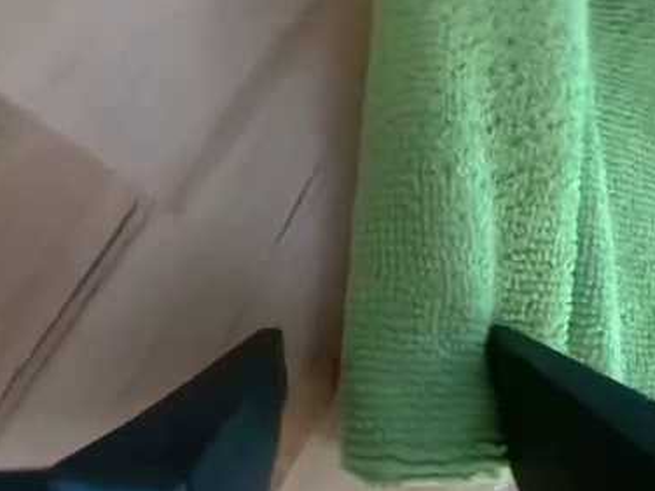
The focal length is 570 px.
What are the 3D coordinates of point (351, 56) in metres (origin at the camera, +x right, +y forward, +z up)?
(0.005, 0.118, 0.039)

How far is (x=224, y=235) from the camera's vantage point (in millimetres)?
105

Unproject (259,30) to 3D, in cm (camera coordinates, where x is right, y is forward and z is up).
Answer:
(-1.3, 11.3, 4.2)

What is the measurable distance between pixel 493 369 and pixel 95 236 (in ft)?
0.24

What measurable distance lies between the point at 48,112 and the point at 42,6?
20 mm

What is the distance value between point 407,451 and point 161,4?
9.3 centimetres

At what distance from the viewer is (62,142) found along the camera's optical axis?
99 mm

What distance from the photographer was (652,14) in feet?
0.43

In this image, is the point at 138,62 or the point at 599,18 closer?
the point at 138,62

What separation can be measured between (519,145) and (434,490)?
0.222ft

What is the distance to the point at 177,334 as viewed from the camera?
10.0 centimetres

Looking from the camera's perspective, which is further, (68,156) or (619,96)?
(619,96)

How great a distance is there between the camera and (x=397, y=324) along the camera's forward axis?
96 mm

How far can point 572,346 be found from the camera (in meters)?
0.11

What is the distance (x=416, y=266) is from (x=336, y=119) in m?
0.04

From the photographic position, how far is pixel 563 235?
10.4cm

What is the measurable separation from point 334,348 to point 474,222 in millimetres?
35

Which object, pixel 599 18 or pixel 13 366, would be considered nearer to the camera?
pixel 13 366

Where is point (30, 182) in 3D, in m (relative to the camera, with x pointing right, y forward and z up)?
(-0.051, 0.097, 0.011)

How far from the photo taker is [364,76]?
0.387ft

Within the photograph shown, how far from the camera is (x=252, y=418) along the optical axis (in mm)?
80
